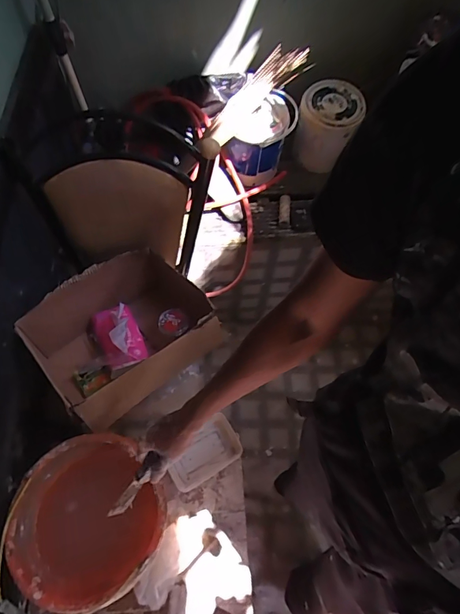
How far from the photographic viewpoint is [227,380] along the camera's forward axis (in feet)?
1.85

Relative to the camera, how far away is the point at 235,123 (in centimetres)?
103.4

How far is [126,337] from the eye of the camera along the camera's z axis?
37.85 inches

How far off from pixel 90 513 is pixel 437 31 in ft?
4.28

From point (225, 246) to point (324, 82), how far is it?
1.731 ft

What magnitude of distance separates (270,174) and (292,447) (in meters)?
0.91

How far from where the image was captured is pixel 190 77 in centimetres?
110.9

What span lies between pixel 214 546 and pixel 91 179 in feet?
2.67

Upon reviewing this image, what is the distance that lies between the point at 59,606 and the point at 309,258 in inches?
39.40

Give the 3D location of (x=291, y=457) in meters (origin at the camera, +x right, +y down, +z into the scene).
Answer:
(0.209, 0.510, 1.374)

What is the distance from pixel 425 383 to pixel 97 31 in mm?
960

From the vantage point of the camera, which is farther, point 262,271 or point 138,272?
point 262,271

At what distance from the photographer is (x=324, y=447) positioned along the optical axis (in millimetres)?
524

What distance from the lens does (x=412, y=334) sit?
350 mm

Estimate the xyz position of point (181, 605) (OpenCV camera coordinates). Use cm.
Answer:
(-9.7, 59.4, 81.1)

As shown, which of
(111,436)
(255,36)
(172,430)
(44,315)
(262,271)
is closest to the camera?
(172,430)

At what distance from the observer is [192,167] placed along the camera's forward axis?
3.546 feet

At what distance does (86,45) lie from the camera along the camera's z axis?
35.99 inches

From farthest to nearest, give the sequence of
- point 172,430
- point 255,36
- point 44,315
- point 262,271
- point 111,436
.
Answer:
point 262,271, point 255,36, point 44,315, point 111,436, point 172,430

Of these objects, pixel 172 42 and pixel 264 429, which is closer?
pixel 172 42

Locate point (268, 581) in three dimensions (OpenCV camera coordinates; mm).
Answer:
(110, 797, 1185)

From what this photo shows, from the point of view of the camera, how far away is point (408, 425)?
1.247 ft

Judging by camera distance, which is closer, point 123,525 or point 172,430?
point 172,430
